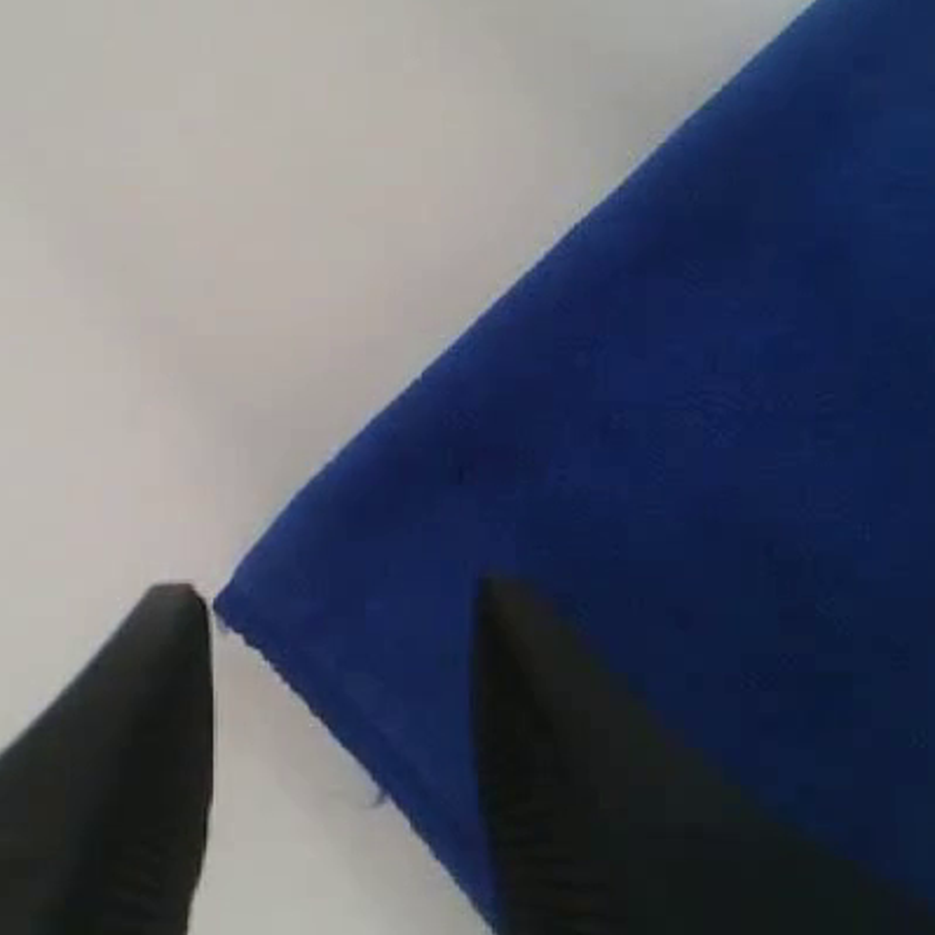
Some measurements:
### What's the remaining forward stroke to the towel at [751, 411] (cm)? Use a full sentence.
The remaining forward travel before the fingers are even with the towel at [751, 411] is 7.9 cm.

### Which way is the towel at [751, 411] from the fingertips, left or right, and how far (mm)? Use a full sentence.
Compared with the fingertips, the towel at [751, 411] sits off to the side by 70 mm to the right.

